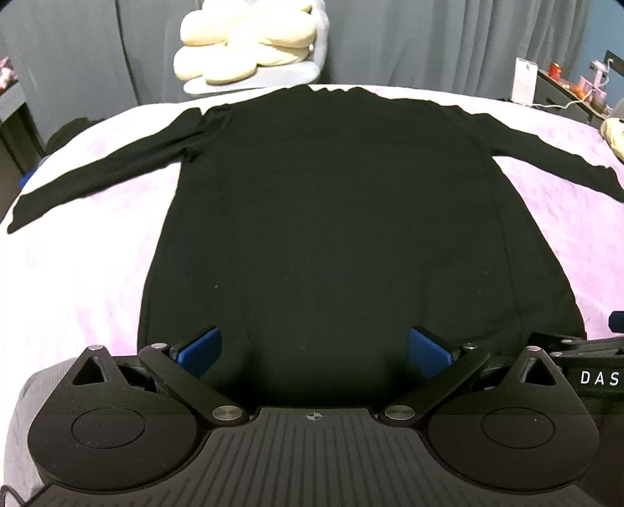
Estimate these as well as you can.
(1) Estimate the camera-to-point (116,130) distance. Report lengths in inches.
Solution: 18.9 in.
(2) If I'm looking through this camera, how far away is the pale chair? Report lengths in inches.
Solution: 31.1 in.
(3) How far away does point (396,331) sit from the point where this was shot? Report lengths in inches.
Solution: 7.0 in.
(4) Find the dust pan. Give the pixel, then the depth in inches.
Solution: Not in the image.
